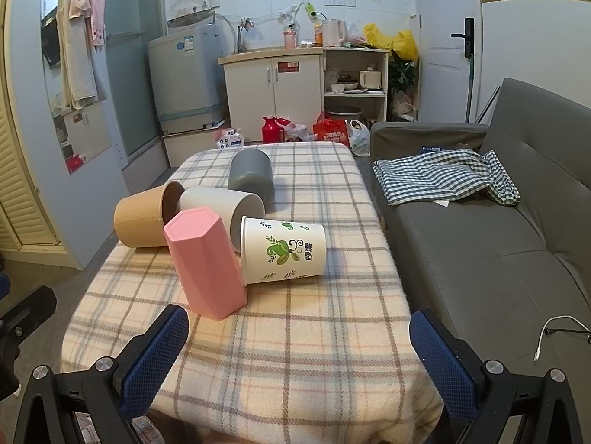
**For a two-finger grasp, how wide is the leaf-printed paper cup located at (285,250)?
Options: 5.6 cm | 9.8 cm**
5.6 cm

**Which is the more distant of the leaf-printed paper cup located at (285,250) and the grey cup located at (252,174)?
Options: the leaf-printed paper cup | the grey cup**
the grey cup

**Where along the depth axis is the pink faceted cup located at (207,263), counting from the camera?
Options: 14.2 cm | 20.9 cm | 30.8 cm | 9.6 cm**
20.9 cm

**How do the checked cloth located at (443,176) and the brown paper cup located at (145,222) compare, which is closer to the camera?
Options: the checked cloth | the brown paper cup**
the brown paper cup

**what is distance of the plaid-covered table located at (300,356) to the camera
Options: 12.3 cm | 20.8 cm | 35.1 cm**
20.8 cm

